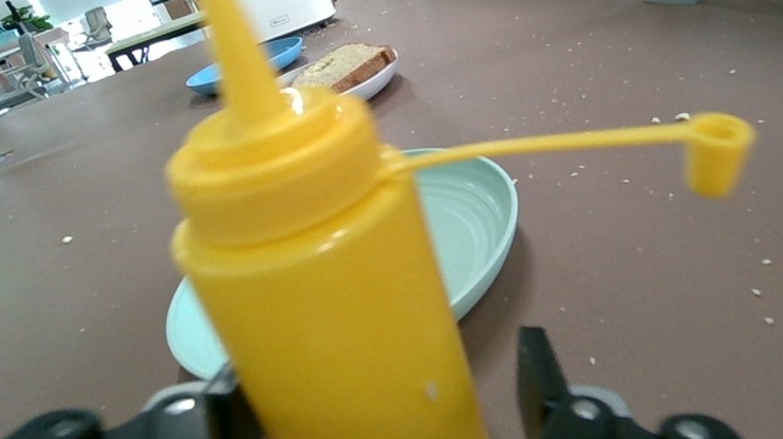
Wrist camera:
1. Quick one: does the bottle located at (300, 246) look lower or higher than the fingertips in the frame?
Higher.
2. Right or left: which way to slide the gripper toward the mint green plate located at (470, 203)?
Right.
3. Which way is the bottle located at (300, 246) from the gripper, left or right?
Left.
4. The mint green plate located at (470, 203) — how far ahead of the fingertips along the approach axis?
17.0 centimetres.
